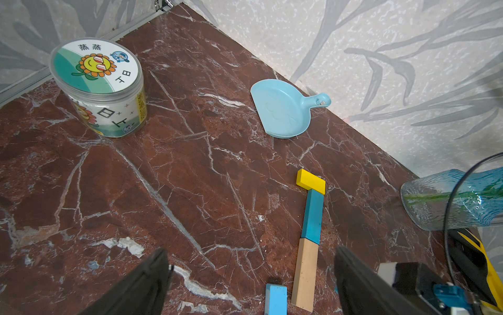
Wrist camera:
does the tool need to go right to center on the light-blue block at (275, 291) Yes
What's the distance between the gripper's fingertips and the tan block at (304, 279)? (Unit: centimeters) Straight-line range from the fingertips to the tan block at (304, 279): 23.3 centimeters.
As the gripper's camera sees it, which way, up or down, to aim at the light-blue block at (275, 291)? The gripper, to aim squarely at the light-blue block at (275, 291), must move in the image down.
Relative to my fingertips, how far to the side is the short yellow block at (308, 180)? (Unit: centimeters) For the fingers to line up with the short yellow block at (308, 180), the hand should shift 11.6 centimeters to the right.
How much does the wrist need to advance for the fingertips to be even with the light-blue block at (275, 291)? (Unit: centimeters) In the gripper's forward direction, the gap from the tips to the light-blue block at (275, 291) measures 7.9 centimeters.
